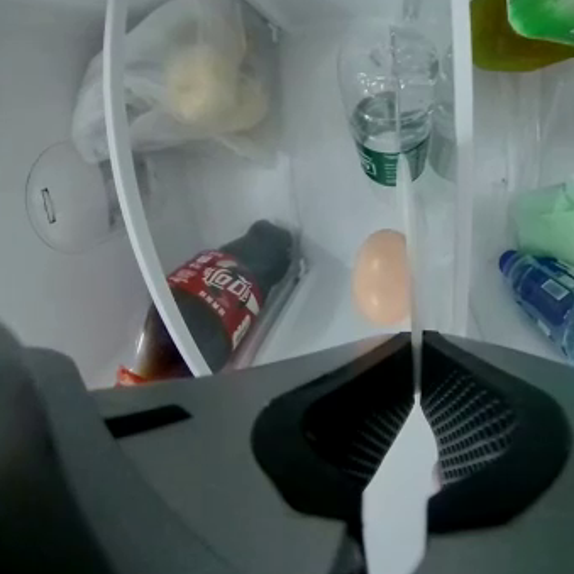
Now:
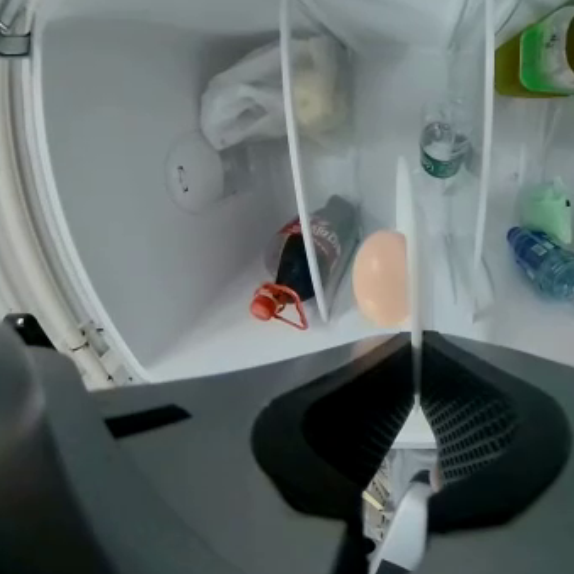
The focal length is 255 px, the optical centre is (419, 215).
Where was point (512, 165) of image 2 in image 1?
[497, 166]
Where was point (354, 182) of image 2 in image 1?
[290, 201]
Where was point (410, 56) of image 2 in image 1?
[354, 28]
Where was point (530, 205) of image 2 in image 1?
[531, 220]
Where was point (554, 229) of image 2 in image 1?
[572, 253]
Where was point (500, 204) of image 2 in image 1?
[486, 221]
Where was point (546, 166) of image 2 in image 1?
[544, 167]
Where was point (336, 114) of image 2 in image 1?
[246, 106]
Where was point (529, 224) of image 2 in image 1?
[529, 247]
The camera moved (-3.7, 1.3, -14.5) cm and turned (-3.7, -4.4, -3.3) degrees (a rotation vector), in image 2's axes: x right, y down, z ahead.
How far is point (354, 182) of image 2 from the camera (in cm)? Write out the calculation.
In image 1: (290, 201)
Lens distortion: too large to triangulate
Depth ≈ 54.6 cm
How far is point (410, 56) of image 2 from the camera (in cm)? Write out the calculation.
In image 1: (354, 28)
Lens distortion: too large to triangulate
Depth ≈ 45.0 cm
